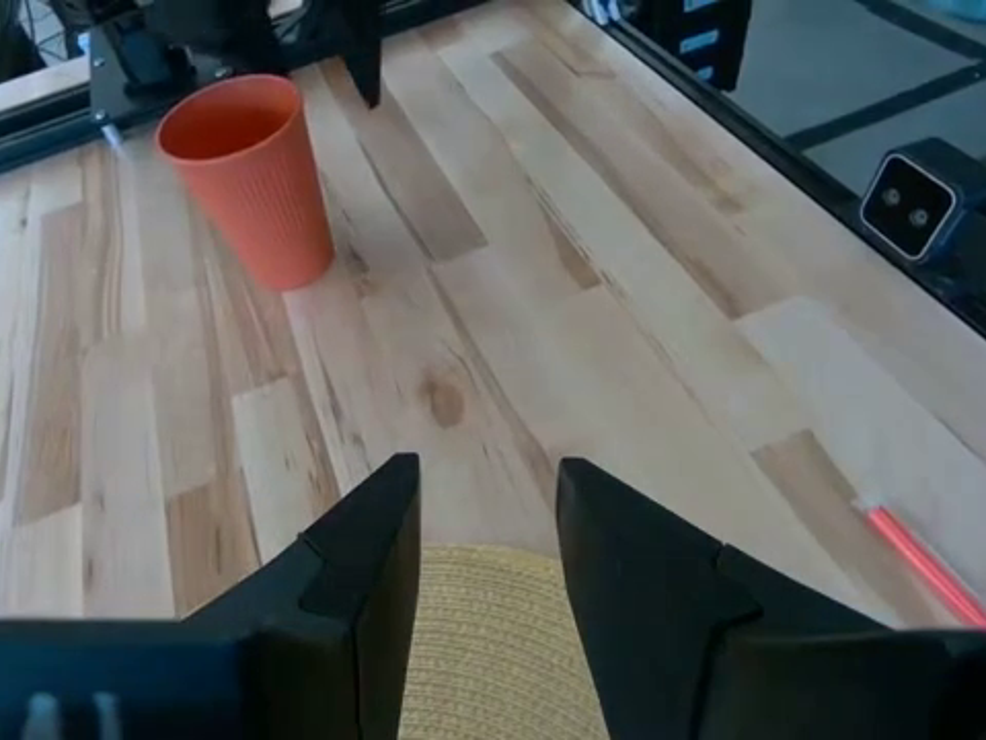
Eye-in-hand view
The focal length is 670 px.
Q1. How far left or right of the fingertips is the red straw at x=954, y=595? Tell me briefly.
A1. Roughly 0.193 meters right.

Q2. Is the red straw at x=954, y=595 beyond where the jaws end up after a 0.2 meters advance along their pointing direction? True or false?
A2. False.

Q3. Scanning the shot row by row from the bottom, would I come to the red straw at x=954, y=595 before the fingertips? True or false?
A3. True.

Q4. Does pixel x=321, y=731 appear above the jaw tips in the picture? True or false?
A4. False.

